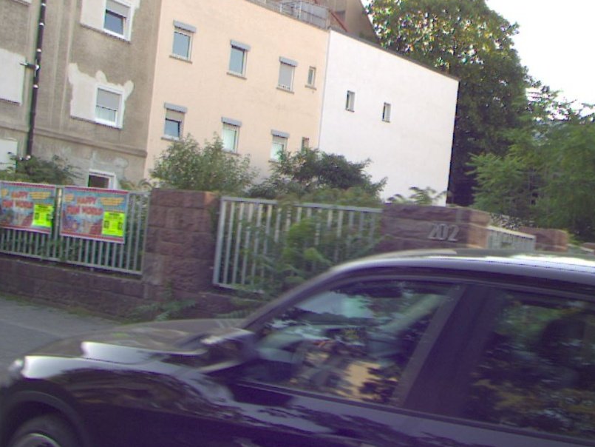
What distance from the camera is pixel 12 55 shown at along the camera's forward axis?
28.9m

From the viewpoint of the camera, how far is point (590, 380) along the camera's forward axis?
10.4 feet

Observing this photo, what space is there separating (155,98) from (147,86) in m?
0.67

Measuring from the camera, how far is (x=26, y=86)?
1160 inches

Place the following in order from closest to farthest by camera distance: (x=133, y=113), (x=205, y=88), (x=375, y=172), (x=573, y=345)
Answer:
(x=573, y=345), (x=133, y=113), (x=205, y=88), (x=375, y=172)

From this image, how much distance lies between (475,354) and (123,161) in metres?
32.1

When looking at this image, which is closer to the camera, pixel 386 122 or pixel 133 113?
pixel 133 113

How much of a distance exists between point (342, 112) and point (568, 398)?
38388 mm

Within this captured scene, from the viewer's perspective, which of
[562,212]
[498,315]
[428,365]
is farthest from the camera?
[562,212]

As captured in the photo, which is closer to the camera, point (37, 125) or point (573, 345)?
point (573, 345)

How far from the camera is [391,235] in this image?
754cm

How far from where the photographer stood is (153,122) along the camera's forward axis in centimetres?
3412

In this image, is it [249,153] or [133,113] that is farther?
[249,153]

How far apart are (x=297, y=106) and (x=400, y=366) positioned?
36028 mm

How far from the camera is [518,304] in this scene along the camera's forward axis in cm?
216

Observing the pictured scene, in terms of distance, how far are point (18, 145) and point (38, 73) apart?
2812mm

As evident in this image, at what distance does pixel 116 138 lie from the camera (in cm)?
3268

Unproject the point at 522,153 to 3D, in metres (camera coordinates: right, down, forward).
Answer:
(6.78, -2.02, 21.48)

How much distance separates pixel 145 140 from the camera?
3389 cm

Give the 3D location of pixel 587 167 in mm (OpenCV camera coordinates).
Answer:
(6117, -1138, 14980)

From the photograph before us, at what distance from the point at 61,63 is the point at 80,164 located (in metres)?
3.93

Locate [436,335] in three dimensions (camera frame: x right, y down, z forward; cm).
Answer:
(44, 34, 225)

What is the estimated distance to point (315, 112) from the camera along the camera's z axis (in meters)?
40.0
